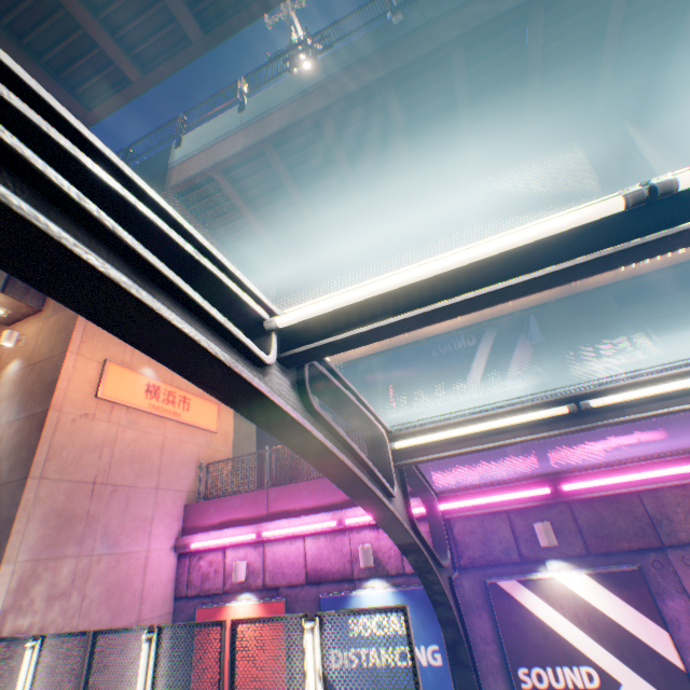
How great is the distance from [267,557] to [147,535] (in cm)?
330

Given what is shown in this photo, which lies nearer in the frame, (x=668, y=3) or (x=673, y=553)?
(x=673, y=553)

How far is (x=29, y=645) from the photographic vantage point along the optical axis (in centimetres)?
550

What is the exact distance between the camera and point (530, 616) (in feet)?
21.0

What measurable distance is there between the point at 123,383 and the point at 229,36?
29.1 ft

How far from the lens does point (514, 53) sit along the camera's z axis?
8695 mm

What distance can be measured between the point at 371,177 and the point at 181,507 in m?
11.8

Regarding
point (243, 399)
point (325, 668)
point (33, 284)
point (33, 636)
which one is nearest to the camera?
point (33, 284)

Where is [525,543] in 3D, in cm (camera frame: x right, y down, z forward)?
(364, 401, 695)

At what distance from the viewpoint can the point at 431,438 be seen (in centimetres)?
440

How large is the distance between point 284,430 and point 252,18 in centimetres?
905

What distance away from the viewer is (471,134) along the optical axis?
9852 mm

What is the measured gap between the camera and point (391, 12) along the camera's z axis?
973 centimetres

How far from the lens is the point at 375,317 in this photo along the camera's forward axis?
2393 mm

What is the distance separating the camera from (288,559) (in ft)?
28.2

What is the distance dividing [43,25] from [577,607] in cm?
1542

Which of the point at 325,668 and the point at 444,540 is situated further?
the point at 444,540

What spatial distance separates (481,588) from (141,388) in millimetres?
9957

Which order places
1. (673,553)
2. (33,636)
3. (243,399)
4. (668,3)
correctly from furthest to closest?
(668,3)
(673,553)
(33,636)
(243,399)

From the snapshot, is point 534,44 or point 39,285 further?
point 534,44

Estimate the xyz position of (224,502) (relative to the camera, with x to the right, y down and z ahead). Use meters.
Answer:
(-3.48, 4.57, 9.98)

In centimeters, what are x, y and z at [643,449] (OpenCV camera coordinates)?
(597, 209, 691)

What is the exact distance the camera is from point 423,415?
9.28 metres
